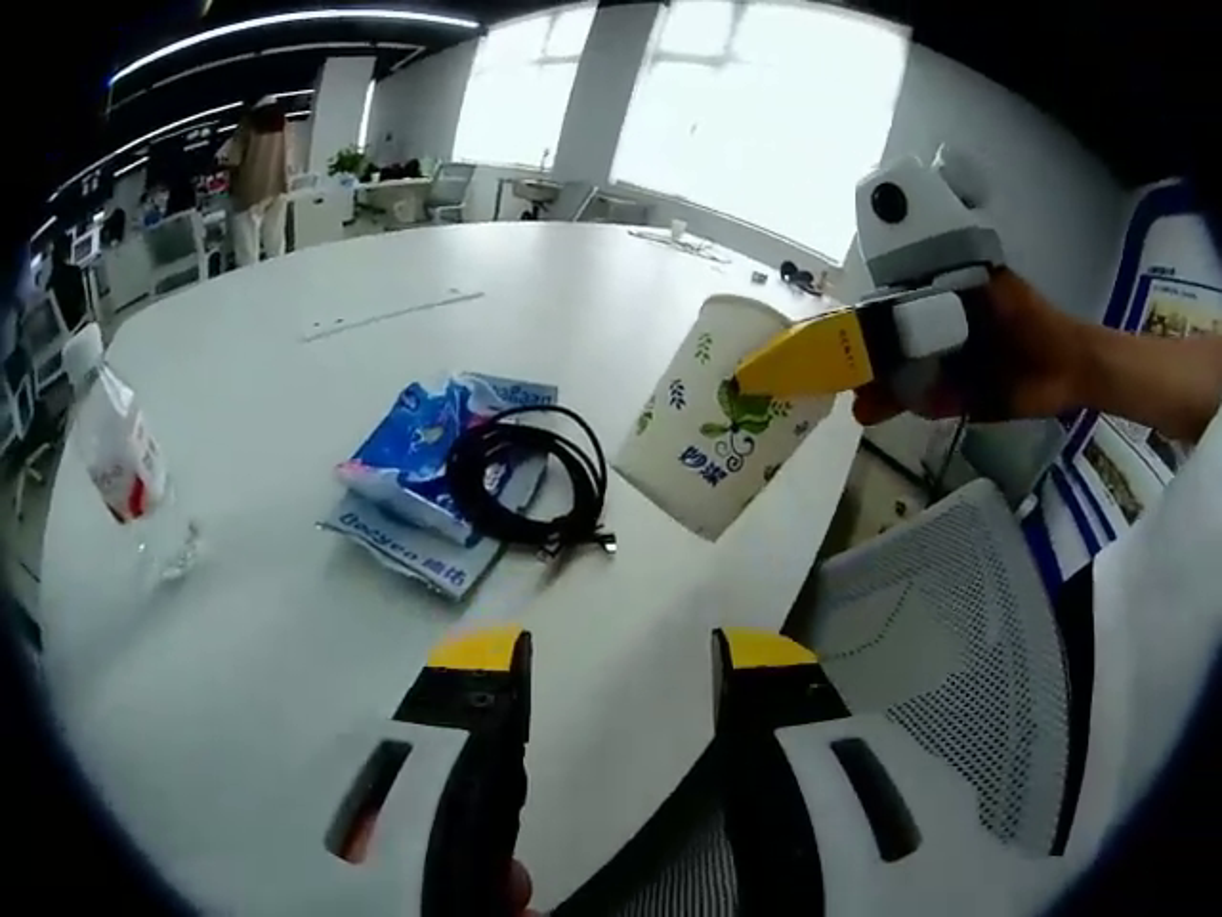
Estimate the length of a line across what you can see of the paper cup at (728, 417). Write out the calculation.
True size ≈ 5.4 cm
Opposite edges: (668, 367), (781, 461)
Size in pixels = √((781 - 668)² + (461 - 367)²) = 147 px
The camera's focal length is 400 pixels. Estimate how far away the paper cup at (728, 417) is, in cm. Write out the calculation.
Distance from the camera = focal length × true size / size in pixels = 400 × 5.4 / 147 = 14.7 cm
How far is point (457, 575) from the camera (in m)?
0.207
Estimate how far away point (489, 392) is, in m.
0.306
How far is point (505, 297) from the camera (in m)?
0.567
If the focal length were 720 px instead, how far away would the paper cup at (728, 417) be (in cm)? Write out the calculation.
Distance from the camera = focal length × true size / size in pixels = 720 × 5.4 / 147 = 26.4 cm
